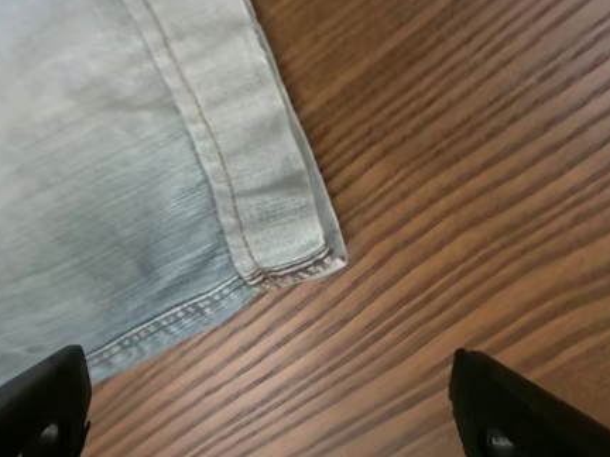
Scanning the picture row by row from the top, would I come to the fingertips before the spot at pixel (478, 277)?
no
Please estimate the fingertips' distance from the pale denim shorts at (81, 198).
about 105 mm
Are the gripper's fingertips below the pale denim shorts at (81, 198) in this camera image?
yes
